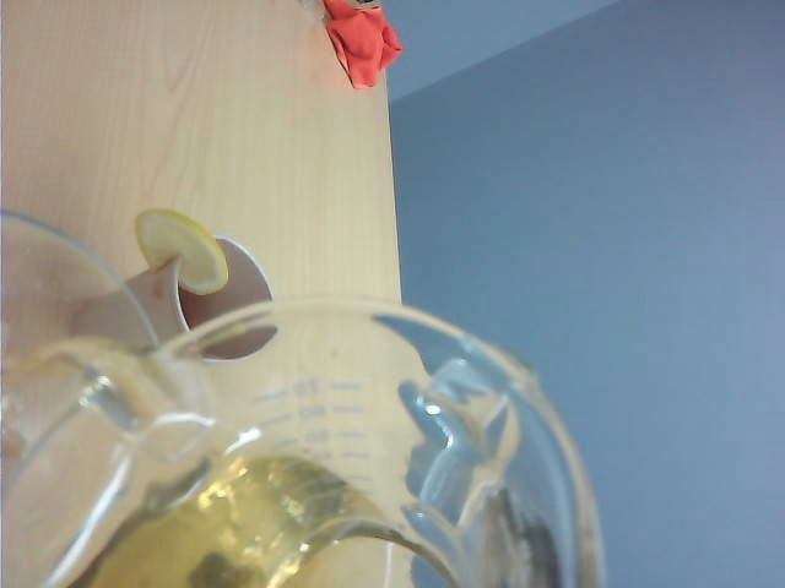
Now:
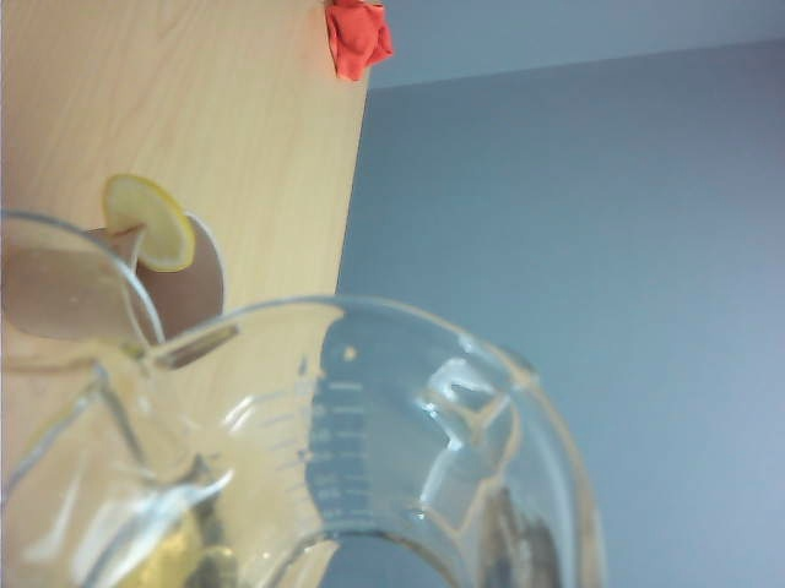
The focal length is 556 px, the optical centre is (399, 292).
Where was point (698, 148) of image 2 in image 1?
[753, 60]
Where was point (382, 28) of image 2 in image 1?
[385, 28]
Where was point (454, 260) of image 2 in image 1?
[520, 240]
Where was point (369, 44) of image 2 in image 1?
[376, 47]
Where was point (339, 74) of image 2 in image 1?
[354, 83]
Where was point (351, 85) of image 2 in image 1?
[369, 91]
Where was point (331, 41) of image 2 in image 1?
[339, 54]
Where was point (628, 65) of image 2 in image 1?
out of view
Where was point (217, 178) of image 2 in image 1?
[256, 207]
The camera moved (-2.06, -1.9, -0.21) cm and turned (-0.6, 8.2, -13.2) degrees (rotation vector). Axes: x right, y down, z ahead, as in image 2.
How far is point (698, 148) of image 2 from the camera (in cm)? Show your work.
Match in image 1: (753, 60)
Lens distortion: small
Without the rotation = (753, 60) rotated by (0.6, -8.2, 13.2) degrees = (691, 144)
Disparity in x = 691 - 698 = -7 px, too small to triangulate
Depth by eye: about 183.4 cm
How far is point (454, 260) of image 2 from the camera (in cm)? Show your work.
Match in image 1: (520, 240)
Lens distortion: small
Without the rotation = (520, 240) rotated by (0.6, -8.2, 13.2) degrees = (448, 255)
Disparity in x = 448 - 454 = -6 px, too small to triangulate
Depth by eye: about 189.9 cm
